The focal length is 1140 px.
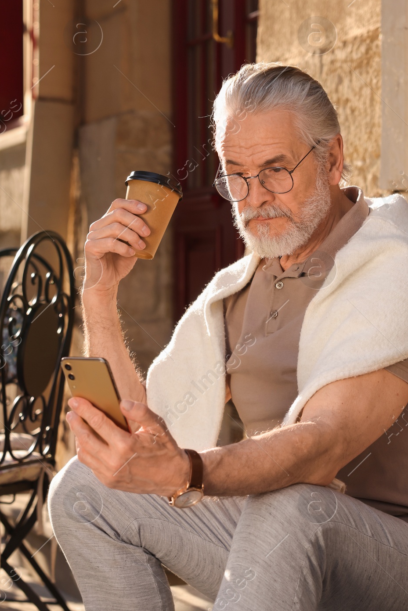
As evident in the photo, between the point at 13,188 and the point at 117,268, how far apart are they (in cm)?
350

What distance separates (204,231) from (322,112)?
105 inches

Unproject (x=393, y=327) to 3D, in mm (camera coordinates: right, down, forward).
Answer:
(356, 42, 2146)

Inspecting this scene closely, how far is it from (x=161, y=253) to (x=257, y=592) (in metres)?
3.48

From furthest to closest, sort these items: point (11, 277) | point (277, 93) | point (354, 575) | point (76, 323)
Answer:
point (76, 323) → point (11, 277) → point (277, 93) → point (354, 575)

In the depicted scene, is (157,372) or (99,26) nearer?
(157,372)

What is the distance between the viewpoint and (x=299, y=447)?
194cm

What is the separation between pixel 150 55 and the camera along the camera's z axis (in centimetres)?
516

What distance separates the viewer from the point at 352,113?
11.6 ft

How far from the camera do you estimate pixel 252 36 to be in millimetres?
4780

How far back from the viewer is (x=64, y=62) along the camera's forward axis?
558cm

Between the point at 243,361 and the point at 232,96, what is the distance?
0.56m

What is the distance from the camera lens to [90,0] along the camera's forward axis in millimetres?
5519

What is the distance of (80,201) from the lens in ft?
17.9

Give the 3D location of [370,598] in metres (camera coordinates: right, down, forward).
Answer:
(0.30, 0.53, 2.03)

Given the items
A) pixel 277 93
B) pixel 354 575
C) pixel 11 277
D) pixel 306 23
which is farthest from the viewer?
pixel 306 23

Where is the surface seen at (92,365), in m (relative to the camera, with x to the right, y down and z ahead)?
(-0.17, 0.09, 1.76)

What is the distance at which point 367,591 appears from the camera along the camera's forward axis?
2.01m

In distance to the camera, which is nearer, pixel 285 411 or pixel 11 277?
pixel 285 411

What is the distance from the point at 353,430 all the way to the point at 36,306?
1.40m

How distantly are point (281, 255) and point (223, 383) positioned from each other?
0.34 m

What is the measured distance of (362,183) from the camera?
349 centimetres

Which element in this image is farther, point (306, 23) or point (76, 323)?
point (76, 323)
